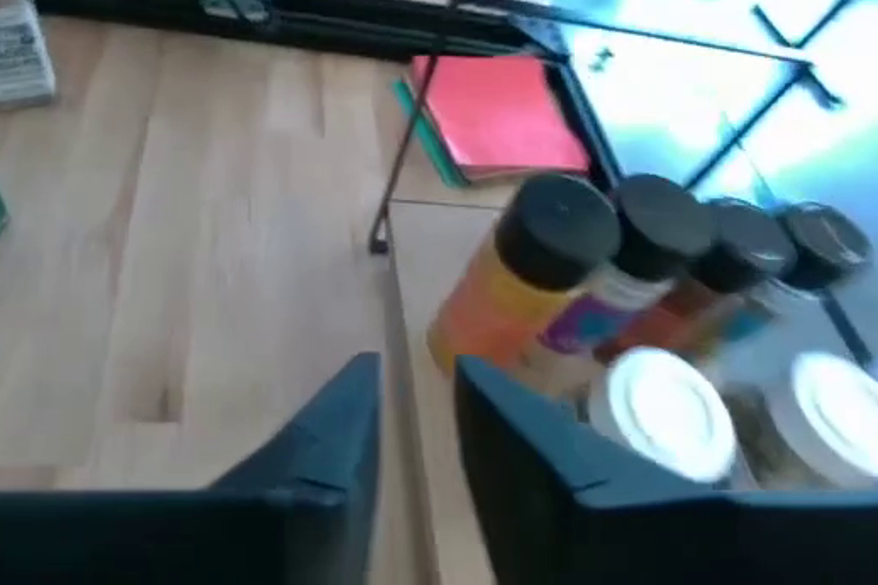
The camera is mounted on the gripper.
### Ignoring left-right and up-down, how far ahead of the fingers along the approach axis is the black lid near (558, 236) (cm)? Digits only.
10.3

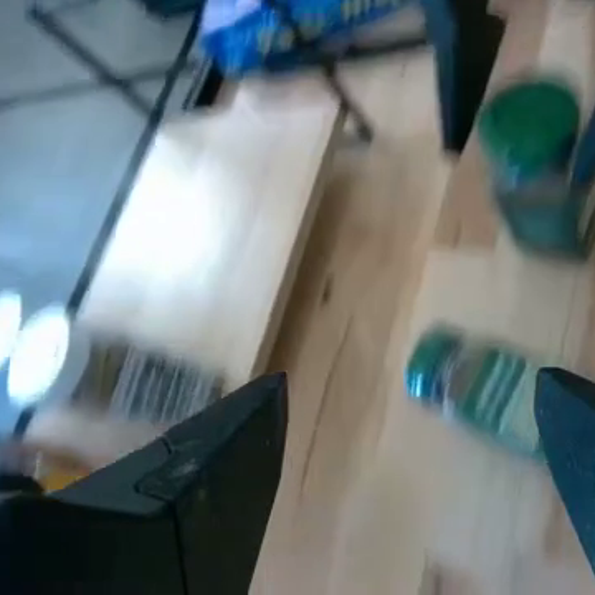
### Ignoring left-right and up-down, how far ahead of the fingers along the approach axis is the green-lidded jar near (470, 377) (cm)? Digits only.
13.8

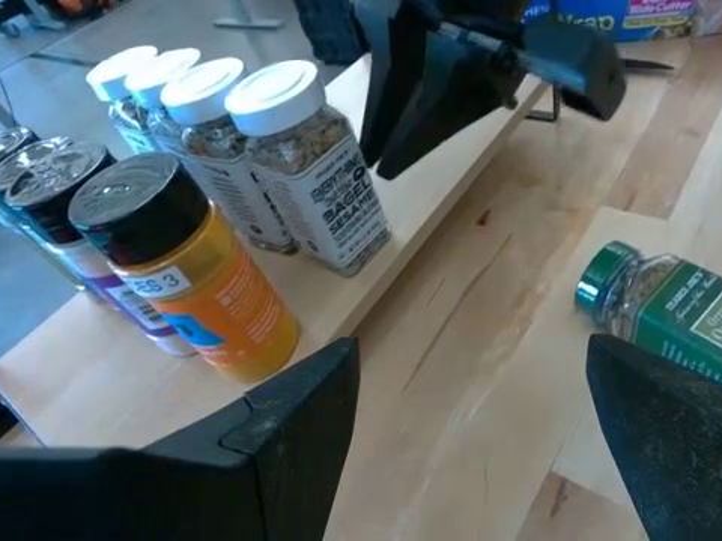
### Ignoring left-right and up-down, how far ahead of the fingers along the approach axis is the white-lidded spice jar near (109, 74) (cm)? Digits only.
20.6

